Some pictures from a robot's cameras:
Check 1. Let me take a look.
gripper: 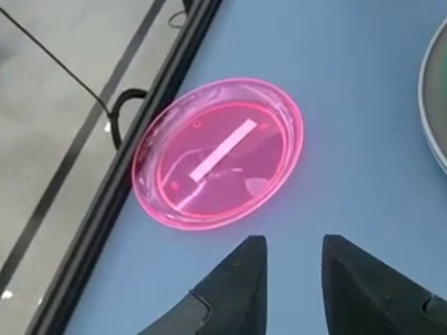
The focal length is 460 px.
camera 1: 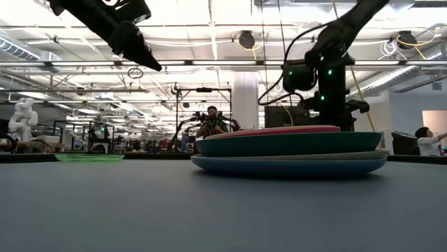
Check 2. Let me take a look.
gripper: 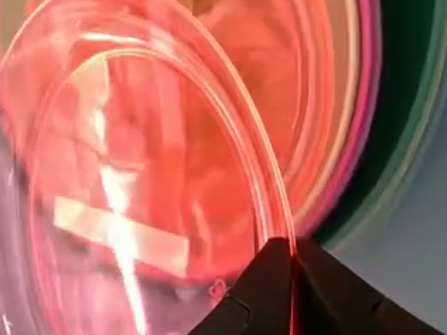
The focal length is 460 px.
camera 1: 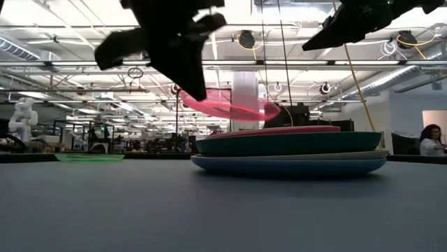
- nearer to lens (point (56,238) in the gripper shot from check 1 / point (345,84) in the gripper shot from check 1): point (345,84) in the gripper shot from check 1
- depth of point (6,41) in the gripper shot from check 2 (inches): 9
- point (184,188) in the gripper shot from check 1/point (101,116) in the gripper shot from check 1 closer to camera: point (184,188) in the gripper shot from check 1
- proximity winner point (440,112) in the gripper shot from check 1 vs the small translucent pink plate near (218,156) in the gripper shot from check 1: point (440,112) in the gripper shot from check 1
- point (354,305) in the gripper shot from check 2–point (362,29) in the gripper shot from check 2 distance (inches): 4
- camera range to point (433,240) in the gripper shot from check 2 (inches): 6
